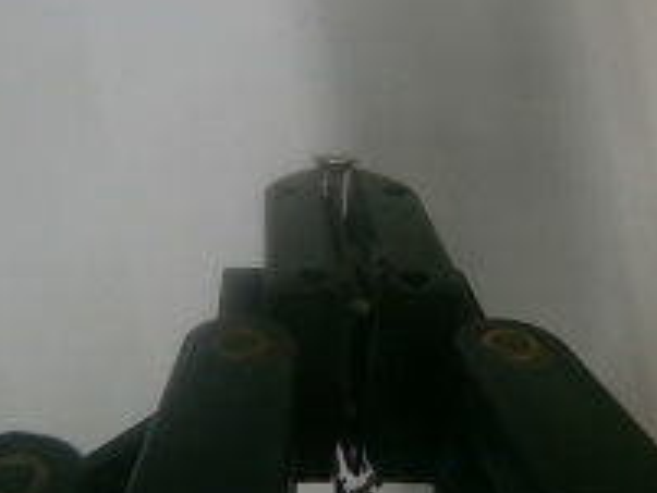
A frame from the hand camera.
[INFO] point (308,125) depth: 21.0 cm
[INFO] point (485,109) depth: 22.0 cm
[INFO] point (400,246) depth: 8.8 cm
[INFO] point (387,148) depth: 21.5 cm
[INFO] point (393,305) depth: 7.9 cm
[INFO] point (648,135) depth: 23.0 cm
